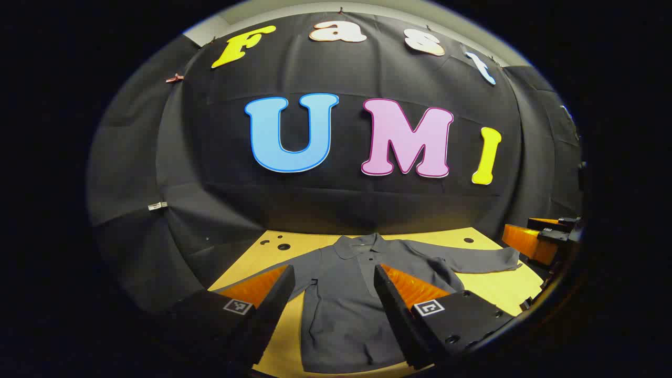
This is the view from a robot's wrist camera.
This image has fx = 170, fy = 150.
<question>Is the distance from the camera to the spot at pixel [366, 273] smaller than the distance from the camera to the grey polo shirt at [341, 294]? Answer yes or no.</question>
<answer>no</answer>
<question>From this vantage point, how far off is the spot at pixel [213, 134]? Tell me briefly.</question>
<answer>52.0cm or so.</answer>
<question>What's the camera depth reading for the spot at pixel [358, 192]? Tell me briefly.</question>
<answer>Roughly 61.1cm from the viewpoint.</answer>
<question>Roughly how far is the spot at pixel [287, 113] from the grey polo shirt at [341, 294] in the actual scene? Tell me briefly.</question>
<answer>About 64.5cm, straight-line.</answer>
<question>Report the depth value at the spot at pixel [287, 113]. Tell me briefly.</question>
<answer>49.8cm from the camera.</answer>
